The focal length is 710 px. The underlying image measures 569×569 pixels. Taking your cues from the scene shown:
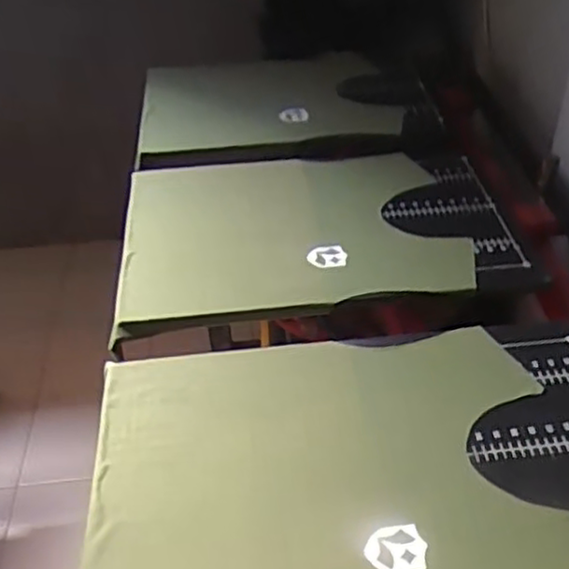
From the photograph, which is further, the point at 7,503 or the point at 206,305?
the point at 7,503

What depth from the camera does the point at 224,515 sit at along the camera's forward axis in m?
0.69

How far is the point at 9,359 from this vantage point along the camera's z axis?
1892 mm

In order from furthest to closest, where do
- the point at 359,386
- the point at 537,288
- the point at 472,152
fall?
1. the point at 472,152
2. the point at 537,288
3. the point at 359,386

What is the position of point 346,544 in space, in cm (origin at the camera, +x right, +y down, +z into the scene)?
(5.8, 24.3, 64.8)

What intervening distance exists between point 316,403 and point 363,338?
121 millimetres

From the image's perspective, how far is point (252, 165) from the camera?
1206 mm

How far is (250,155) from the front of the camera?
1229mm

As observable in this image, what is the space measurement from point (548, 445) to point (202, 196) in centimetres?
67.7

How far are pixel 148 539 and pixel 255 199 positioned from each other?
1.968 feet

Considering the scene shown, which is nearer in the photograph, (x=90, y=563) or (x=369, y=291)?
(x=90, y=563)

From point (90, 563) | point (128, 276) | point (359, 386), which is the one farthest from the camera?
point (128, 276)

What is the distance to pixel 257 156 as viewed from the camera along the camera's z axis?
1241mm

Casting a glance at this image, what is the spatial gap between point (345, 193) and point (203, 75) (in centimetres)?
49.0

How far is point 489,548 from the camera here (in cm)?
63.9

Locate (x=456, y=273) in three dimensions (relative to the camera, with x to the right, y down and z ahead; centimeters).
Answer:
(23.4, -1.5, 95.8)

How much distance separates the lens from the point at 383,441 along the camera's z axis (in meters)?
0.75

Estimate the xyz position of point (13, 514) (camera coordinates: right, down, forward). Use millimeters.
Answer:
(-640, 544, 1688)

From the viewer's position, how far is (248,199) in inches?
44.70

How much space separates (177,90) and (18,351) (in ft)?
2.87

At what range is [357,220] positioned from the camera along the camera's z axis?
105.9cm

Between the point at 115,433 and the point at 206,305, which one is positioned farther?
the point at 206,305

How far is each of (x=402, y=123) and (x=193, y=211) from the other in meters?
0.42
